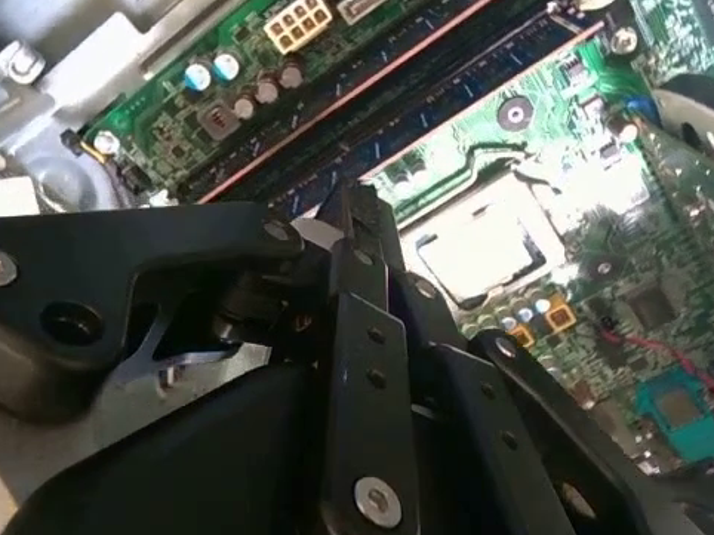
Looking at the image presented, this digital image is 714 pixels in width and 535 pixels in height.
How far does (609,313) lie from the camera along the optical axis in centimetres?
24.3

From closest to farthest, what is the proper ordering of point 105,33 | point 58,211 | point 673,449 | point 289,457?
point 289,457
point 105,33
point 58,211
point 673,449

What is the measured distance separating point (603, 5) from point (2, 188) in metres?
0.19

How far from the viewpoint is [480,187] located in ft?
0.68

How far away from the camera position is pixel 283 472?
0.229 ft

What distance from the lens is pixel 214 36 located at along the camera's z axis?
0.586ft

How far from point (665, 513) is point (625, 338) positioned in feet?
0.57

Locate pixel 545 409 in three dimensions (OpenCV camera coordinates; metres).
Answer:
(0.033, 0.025, 0.104)

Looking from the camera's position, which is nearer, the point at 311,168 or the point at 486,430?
the point at 486,430

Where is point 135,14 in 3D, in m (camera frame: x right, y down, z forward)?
(-0.074, -0.085, 0.189)

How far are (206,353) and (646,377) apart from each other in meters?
0.23

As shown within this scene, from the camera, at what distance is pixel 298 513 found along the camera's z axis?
6.5 centimetres

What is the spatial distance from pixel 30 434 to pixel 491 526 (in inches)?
2.13

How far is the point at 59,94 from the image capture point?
19.3cm

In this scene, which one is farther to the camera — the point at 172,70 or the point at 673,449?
the point at 673,449

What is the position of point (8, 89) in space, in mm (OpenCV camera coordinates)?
(-111, -56, 179)

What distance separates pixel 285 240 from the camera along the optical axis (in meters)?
0.11

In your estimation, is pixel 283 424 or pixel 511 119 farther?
pixel 511 119

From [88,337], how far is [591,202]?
7.48 inches

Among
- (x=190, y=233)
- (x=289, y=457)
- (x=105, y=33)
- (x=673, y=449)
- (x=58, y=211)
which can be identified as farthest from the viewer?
(x=673, y=449)

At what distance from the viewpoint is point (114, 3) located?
0.617 ft

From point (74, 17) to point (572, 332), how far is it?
22.4 cm

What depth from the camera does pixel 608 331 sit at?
0.25 meters
